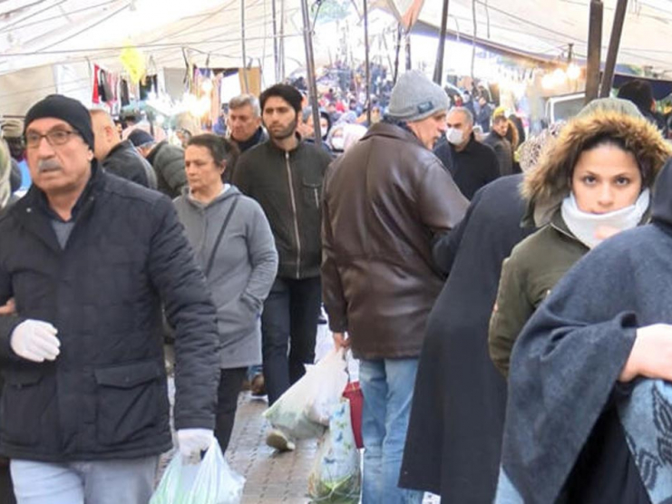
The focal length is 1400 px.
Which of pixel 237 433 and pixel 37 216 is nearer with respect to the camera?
pixel 37 216

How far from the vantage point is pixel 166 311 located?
4383mm

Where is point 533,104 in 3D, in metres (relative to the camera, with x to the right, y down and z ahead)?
(2.51, -1.87, 17.79)

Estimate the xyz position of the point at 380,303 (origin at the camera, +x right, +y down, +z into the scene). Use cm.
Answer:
(19, 22, 596)

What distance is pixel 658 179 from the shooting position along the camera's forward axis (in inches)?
119

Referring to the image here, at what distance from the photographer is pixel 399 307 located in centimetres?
591

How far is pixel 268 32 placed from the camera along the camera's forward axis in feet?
88.5

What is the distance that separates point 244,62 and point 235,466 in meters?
9.97

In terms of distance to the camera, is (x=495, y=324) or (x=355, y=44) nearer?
(x=495, y=324)

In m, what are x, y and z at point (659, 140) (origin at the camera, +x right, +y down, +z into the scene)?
(0.88, -0.30, 3.83)

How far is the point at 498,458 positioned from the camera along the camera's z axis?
4.92m

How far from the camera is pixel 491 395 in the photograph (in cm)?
496

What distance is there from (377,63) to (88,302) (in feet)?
105

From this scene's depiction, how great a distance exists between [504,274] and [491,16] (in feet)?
54.6

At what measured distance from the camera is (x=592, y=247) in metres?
3.81

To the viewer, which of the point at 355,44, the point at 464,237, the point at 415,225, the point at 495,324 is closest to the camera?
the point at 495,324

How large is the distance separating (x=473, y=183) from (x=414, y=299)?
556 centimetres

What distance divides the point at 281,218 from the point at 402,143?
2.55 meters

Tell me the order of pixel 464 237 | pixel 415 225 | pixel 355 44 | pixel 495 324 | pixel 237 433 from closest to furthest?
1. pixel 495 324
2. pixel 464 237
3. pixel 415 225
4. pixel 237 433
5. pixel 355 44

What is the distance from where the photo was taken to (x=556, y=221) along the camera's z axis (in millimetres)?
3883

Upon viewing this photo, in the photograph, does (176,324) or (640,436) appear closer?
(640,436)

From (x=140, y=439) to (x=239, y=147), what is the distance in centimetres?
551

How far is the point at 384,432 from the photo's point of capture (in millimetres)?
6129
